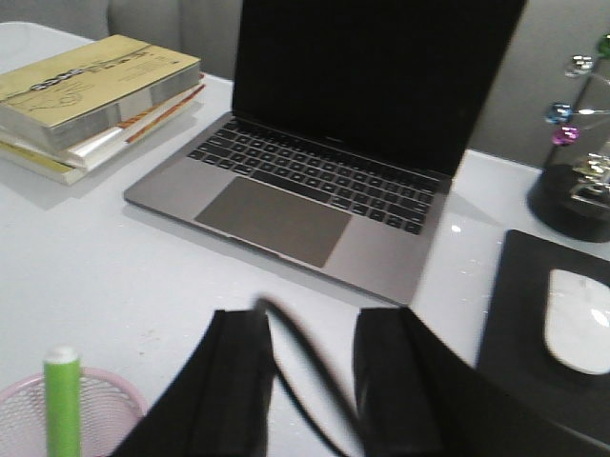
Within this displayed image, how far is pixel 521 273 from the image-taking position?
17.95 inches

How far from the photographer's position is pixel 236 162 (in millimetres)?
538

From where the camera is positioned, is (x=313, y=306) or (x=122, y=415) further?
(x=313, y=306)

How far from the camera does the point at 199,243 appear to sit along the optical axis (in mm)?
448

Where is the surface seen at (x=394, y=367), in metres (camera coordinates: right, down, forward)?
(0.018, 0.029, 0.090)

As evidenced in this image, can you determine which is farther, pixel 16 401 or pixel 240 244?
pixel 240 244

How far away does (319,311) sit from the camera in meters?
0.400

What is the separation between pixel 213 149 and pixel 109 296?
226 mm

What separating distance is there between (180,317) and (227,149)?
0.785 feet

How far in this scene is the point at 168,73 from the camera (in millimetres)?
555

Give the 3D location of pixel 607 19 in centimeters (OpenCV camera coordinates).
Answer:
(45.0, -29.2, 69.4)

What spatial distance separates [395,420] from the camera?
7.8 cm

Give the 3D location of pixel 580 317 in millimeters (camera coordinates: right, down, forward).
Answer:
(232, 83, 394)

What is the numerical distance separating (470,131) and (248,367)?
494mm

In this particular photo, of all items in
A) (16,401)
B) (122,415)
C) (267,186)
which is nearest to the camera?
(122,415)

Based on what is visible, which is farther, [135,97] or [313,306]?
[135,97]

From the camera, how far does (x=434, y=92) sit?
20.39 inches

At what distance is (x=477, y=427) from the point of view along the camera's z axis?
69mm

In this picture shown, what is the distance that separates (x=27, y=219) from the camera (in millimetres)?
451

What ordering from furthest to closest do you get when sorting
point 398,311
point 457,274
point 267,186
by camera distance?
point 267,186 > point 457,274 > point 398,311

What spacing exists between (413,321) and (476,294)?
0.361 metres

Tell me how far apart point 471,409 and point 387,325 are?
0.033 m

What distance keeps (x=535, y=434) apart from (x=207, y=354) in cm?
5.8
